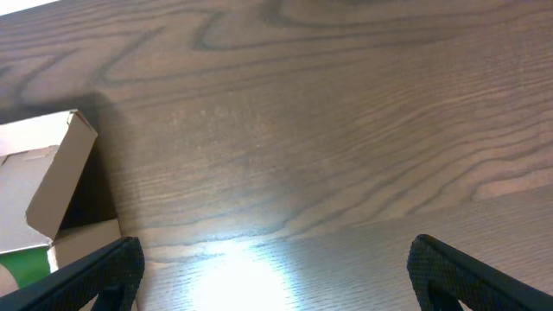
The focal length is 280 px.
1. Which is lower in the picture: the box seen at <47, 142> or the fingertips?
the fingertips
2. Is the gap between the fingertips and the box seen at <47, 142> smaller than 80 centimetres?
yes
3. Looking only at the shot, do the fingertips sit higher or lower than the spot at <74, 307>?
higher
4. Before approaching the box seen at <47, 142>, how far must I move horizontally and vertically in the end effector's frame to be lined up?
left by 26.3 centimetres and down by 4.9 centimetres
